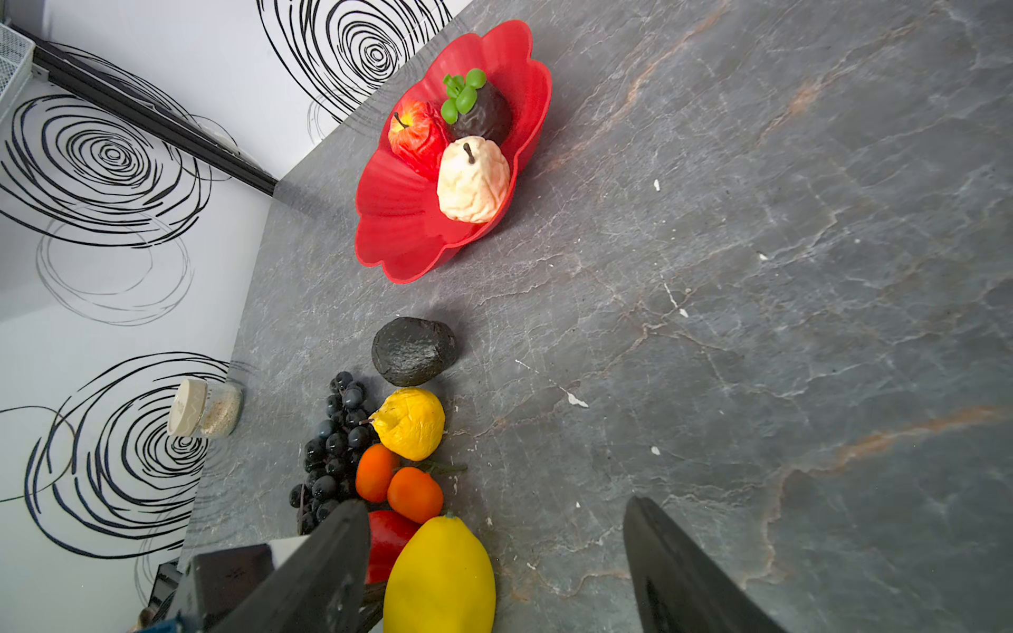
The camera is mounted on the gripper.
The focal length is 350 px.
(1) Is the dark avocado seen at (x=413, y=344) too wide to grasp if the fingers open to 30 mm?
Solution: Yes.
(2) Toward the cream wrinkled fruit seen at (x=472, y=183), how far does the smaller yellow lemon seen at (x=409, y=418) need to go in each camera direction: left/right, up/down, forward/back? (in mm) Roughly is fine.
Solution: right 50; up 168; back 8
(3) So to get the cream wrinkled fruit seen at (x=472, y=183) to the fruit bowl seen at (x=409, y=238), are we moving it closer to the camera or farther from the camera?
Solution: farther
(4) What 3D move in camera directions (left/right, up/down, forward/back) takes the smaller yellow lemon seen at (x=409, y=418) to the position of the dark avocado seen at (x=413, y=344)? (in mm) Roughly is fine.
Solution: right 1; up 53; forward 8
(5) Is the fruit bowl seen at (x=409, y=238) located up or down from the dark avocado, as seen in the picture?
Solution: up
(6) Is the 100 mm opening of the gripper wide enough for the cream wrinkled fruit seen at (x=472, y=183)?
Solution: Yes.
(7) At a 78 mm opening, is the smaller yellow lemon narrow enough for the gripper fingers?
Solution: Yes.
